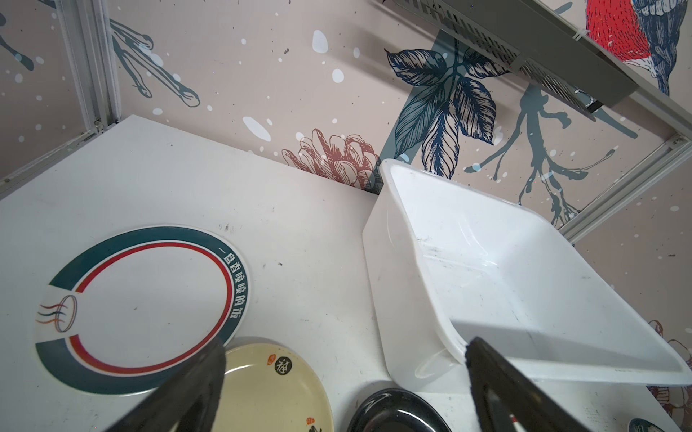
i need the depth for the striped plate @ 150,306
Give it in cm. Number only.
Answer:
26.4
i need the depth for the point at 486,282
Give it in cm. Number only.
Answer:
53.5
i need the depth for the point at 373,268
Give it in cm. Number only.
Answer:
38.5
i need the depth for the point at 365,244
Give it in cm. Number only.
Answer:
44.0
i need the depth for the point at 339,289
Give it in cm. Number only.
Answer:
37.4
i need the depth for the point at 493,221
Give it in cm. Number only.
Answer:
52.4
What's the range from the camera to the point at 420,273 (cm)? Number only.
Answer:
24.7
